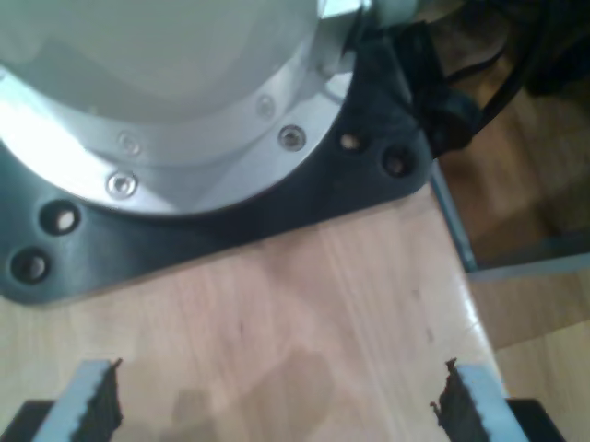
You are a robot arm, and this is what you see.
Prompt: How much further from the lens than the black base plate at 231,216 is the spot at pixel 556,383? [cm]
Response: 74.0 cm

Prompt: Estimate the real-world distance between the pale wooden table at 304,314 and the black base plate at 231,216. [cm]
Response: 4.1 cm

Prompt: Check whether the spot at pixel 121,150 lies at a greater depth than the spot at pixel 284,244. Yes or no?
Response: No

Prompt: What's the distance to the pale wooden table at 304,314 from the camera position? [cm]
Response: 18.9 cm

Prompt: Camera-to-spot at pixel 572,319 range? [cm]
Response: 94.3 cm

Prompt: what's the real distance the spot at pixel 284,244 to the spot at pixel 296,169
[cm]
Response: 2.6 cm

